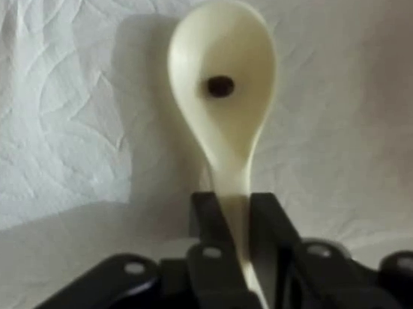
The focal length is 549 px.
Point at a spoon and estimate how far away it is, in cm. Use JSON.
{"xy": [229, 132], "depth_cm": 17.0}
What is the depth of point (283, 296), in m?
0.14
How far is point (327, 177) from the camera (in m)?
0.18
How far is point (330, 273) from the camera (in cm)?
11.8
